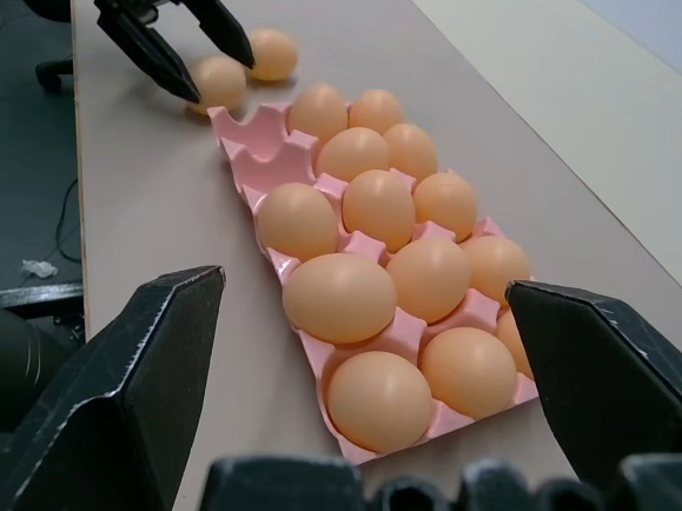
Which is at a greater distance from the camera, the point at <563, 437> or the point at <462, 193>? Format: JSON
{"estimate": "point at <462, 193>"}
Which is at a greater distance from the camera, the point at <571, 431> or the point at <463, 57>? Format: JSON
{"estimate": "point at <463, 57>"}
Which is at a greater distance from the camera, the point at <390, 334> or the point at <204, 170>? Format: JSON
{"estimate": "point at <204, 170>"}
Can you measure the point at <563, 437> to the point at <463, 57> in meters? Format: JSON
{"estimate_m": 0.510}
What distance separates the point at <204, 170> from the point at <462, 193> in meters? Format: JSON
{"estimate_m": 0.164}
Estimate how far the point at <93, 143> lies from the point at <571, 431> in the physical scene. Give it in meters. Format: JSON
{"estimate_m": 0.310}
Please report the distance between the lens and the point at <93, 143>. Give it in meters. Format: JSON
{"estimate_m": 0.295}
